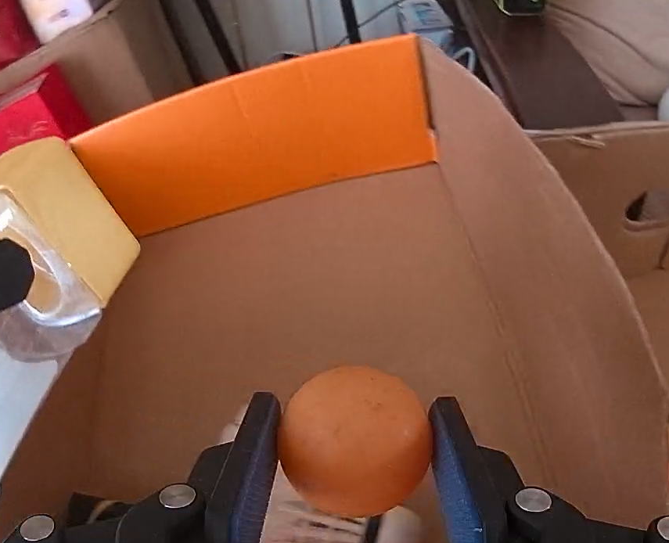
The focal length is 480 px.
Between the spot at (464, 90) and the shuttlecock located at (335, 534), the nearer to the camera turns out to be the shuttlecock located at (335, 534).
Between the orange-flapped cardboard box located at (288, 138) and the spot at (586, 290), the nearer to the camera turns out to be the spot at (586, 290).
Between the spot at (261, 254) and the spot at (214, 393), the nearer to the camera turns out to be the spot at (214, 393).
